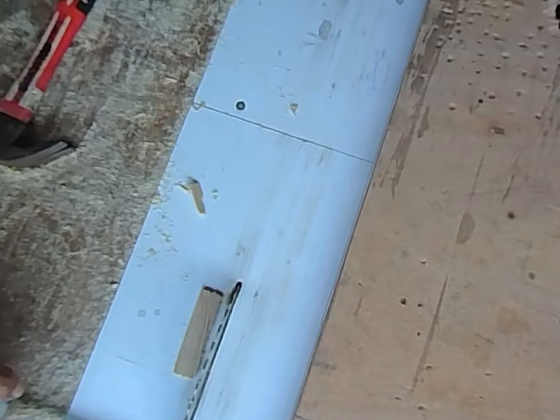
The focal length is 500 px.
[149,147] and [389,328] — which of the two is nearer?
[389,328]

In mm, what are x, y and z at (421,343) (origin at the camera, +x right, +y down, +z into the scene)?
(105, 100, 374)

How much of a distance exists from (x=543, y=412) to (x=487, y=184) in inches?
6.81

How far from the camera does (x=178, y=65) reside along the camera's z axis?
17.07 inches

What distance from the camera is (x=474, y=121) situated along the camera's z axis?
0.408 m

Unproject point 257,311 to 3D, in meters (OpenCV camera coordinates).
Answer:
(-0.017, 0.080, 0.396)

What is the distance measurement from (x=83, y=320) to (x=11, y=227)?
0.319ft

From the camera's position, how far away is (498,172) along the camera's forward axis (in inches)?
15.71

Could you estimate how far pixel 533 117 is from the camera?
40.8 centimetres

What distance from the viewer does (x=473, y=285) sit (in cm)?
38.1

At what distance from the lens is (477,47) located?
41.8 centimetres

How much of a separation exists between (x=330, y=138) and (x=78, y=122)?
0.212 metres

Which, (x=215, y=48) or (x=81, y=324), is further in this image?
(x=215, y=48)

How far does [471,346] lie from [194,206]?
0.238m

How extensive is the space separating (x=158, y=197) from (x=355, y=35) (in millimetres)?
219

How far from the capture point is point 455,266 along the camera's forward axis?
1.261 ft

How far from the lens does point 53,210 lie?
411 mm

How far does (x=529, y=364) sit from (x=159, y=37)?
1.303 feet

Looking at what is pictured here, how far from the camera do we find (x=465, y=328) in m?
0.376

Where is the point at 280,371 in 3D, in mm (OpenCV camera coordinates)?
(0, 125, 387)
